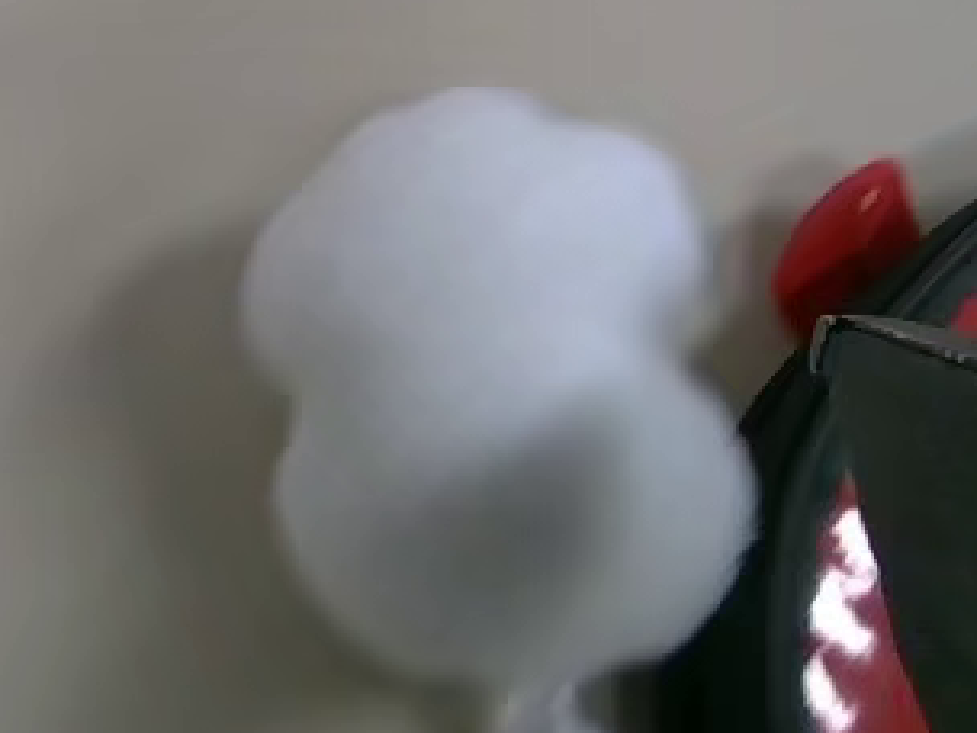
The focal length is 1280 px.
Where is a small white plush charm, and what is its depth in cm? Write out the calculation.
Location: (512, 483)
Edge pixels: (298, 559), (745, 469)
Apparent size = sqrt((745 - 298)**2 + (559 - 469)**2) = 456 px
True size ~ 5.0 cm
Distance from the camera = focal length * true size / apparent size = 1280 * 5.0 / 456 = 14.0 cm
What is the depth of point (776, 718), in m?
0.134
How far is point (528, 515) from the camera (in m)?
0.131
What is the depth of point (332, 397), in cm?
13.8
